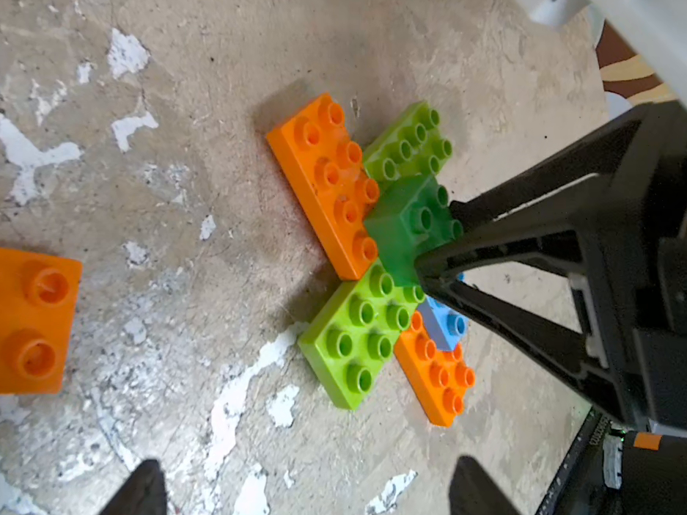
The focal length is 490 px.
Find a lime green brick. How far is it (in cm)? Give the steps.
Location: (351, 335)
Edges: (322, 384), (391, 276)
Span in pixels = √((391 − 322)² + (384 − 276)²) = 128 px
Actual span ≈ 5.0 cm
Distance = focal length × actual span / span in pixels = 490 × 5.0 / 128 = 19.1 cm
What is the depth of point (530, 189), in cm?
18.0
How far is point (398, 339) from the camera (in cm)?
20.3
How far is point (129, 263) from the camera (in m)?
0.15
